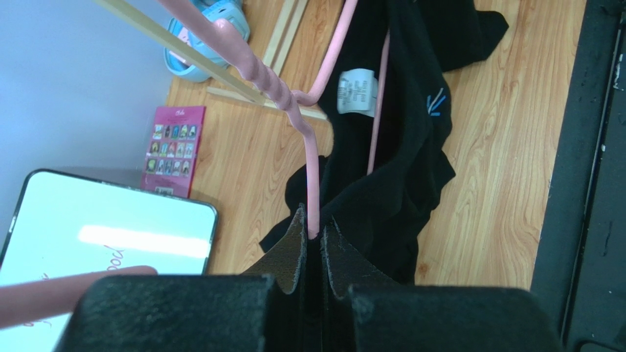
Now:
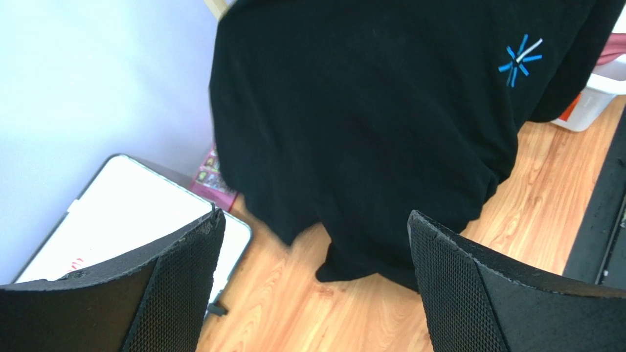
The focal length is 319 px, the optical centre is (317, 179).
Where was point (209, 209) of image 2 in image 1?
[161, 200]
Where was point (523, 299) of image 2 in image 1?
on the gripper
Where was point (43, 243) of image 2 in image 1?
out of view
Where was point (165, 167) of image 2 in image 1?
[104, 168]
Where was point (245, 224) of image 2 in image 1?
[207, 205]
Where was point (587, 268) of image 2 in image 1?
[581, 148]
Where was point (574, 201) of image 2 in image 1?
[556, 74]
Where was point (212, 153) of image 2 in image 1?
[155, 137]
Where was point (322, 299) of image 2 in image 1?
hidden
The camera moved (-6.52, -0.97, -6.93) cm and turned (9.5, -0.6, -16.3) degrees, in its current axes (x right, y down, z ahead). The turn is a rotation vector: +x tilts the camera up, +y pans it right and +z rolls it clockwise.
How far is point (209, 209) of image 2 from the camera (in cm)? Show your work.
Same point in image 1: (161, 200)
Lens distortion: small
Without the rotation = (161, 200) rotated by (-9.5, 0.6, 16.3) degrees = (156, 208)
Disparity in x = 156 - 209 = -53 px
Pixels from centre = 156 - 317 = -161 px
Depth = (focal length · move right - pixels from centre · move ahead) / disparity = (319 · (-6.52) - (-161) · (-6.93)) / (-53) = (-2079.88 - 1115.73) / (-53) = -3195.61 / (-53) = 60.3 cm
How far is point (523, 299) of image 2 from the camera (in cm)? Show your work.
Same point in image 1: it moves with the camera, so can't triangulate
Estimated depth ≈ 6.5 cm
